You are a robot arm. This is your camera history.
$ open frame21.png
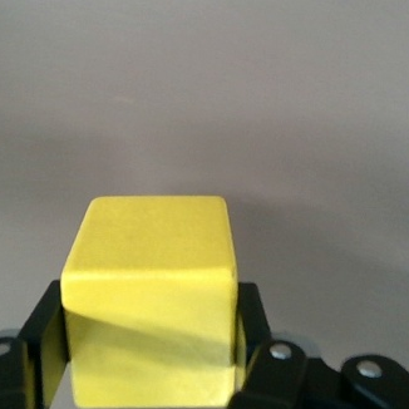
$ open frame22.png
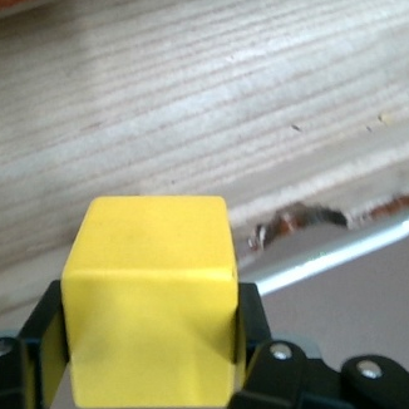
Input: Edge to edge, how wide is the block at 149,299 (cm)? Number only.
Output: 4.9
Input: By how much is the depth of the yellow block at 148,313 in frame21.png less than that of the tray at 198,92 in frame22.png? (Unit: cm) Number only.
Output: 13.0
